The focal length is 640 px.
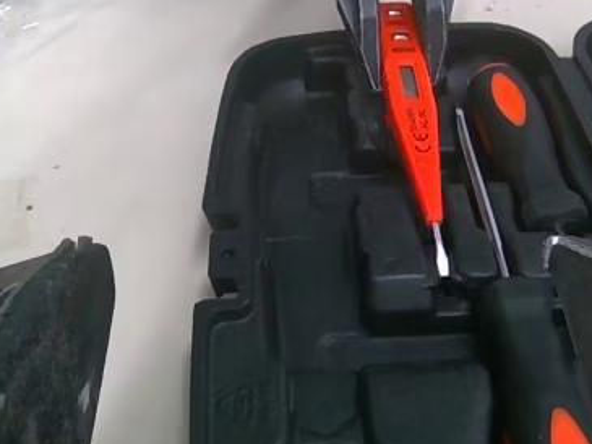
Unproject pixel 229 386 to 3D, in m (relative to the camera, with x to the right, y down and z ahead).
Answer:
(-0.020, 0.047, 0.185)

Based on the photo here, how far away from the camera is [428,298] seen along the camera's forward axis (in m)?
0.205

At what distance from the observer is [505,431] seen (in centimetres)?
17.6

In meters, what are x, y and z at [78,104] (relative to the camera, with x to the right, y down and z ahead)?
(-0.108, -0.058, 0.310)

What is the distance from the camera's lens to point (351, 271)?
22.4 centimetres

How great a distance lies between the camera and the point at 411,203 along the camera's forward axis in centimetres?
22.8

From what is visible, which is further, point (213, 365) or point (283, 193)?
point (283, 193)

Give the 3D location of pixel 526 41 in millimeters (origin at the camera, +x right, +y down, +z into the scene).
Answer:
(98, -78, 272)

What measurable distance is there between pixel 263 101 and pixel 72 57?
0.418 ft

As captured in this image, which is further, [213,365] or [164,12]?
[164,12]

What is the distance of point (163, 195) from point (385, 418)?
13.5cm

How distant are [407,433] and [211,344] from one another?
62 mm

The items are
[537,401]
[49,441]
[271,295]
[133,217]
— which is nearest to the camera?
[49,441]

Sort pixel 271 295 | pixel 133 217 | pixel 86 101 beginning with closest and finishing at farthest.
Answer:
pixel 271 295, pixel 133 217, pixel 86 101

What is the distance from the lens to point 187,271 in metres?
0.237

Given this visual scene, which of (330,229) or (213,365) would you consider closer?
(213,365)

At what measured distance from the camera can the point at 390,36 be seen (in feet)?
0.853

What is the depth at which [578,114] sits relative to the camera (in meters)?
0.240

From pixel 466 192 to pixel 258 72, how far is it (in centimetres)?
10.6

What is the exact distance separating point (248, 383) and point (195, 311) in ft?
0.091

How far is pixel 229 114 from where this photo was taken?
255 mm

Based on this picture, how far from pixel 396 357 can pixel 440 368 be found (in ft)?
0.054

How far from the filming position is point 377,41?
25.3 centimetres
